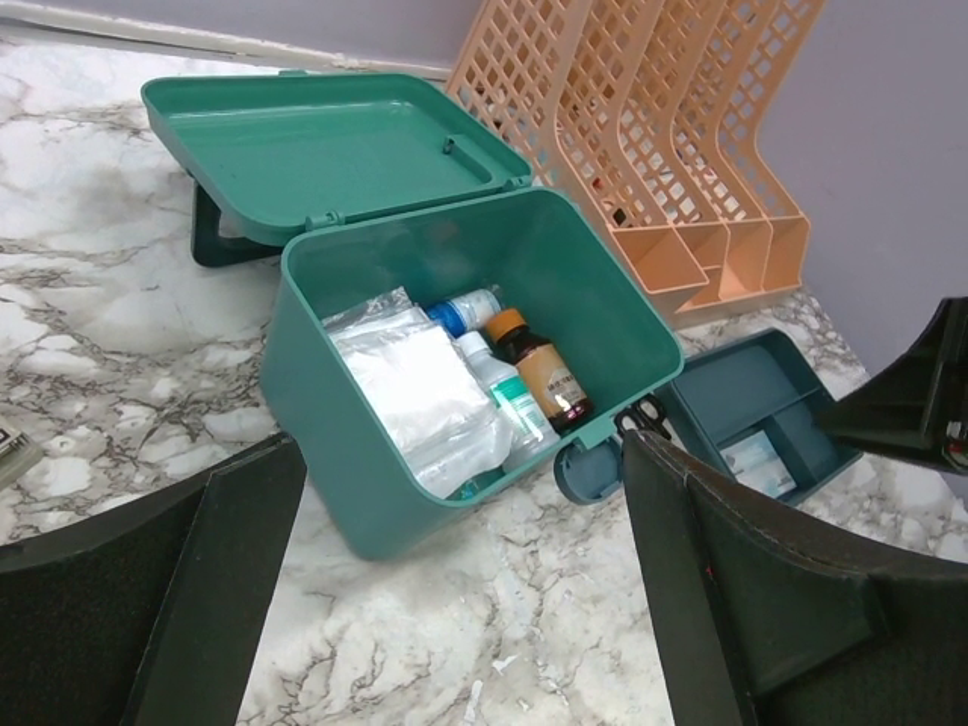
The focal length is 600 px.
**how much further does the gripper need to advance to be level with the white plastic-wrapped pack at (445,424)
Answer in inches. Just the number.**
4.0

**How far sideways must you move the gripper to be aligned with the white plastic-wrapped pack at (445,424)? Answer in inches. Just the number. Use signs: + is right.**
-0.6

